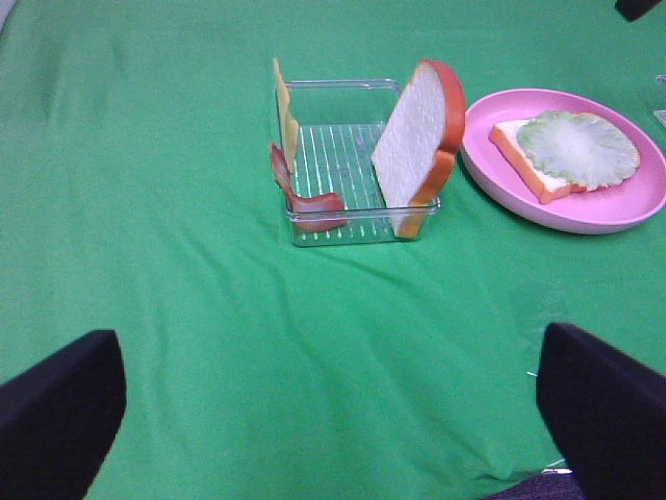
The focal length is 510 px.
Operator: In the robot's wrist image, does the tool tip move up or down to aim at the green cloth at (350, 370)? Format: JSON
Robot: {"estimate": "down"}
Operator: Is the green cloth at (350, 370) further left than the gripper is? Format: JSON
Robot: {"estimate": false}
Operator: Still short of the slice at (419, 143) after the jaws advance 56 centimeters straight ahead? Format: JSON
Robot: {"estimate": false}
